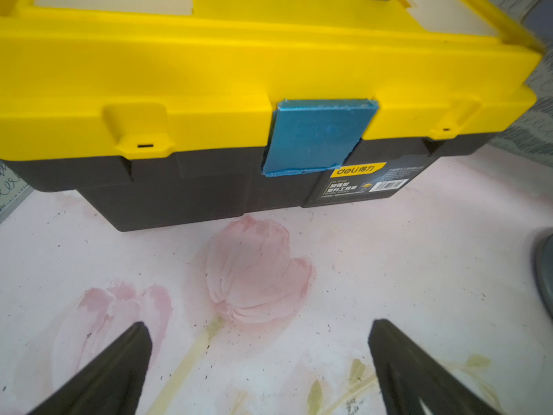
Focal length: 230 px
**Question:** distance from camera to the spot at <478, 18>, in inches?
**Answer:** 7.1 inches

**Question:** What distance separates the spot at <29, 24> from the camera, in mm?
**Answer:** 83 millimetres

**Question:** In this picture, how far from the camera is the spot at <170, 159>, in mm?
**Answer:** 133 millimetres

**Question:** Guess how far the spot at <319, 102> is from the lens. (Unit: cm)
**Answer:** 13.2 centimetres

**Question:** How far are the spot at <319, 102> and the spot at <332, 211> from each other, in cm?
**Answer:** 17.6 centimetres

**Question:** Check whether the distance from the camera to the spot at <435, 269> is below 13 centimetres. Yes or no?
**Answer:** no

